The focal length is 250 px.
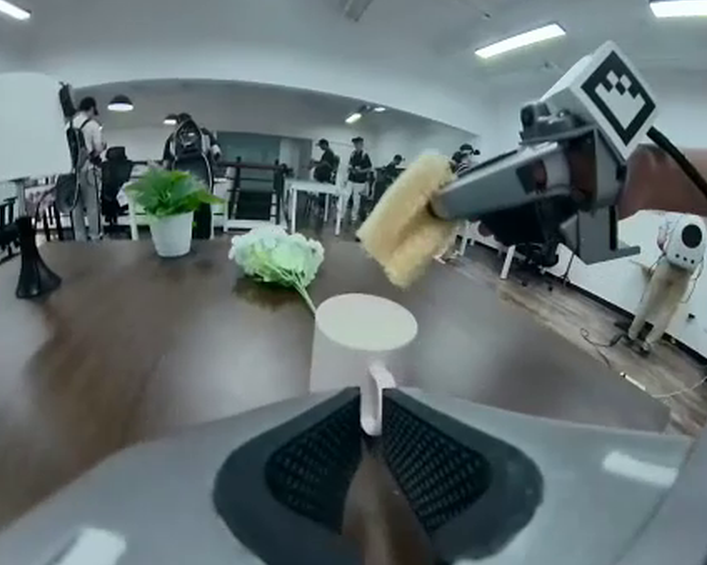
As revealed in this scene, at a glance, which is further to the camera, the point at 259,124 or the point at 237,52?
the point at 259,124

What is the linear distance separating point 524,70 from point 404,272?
4.622 meters

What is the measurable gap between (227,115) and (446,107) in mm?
3588

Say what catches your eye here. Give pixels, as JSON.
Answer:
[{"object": "cup", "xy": [361, 332]}]

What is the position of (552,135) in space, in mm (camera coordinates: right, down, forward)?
(143, -105, 133)

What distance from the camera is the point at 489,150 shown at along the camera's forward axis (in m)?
3.774

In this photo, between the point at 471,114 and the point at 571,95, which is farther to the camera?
the point at 471,114

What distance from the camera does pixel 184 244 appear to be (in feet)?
1.723

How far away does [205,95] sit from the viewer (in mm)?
3131

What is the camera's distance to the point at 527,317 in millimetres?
422

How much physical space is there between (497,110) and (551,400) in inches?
192.68

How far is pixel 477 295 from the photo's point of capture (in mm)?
496

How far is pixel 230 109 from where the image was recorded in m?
3.421

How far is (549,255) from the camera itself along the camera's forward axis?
2563 millimetres

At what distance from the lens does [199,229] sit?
7.186 ft

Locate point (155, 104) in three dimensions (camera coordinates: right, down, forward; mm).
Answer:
(-3142, -2718, 2846)

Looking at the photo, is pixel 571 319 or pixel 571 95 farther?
pixel 571 319

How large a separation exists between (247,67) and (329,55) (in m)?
1.093
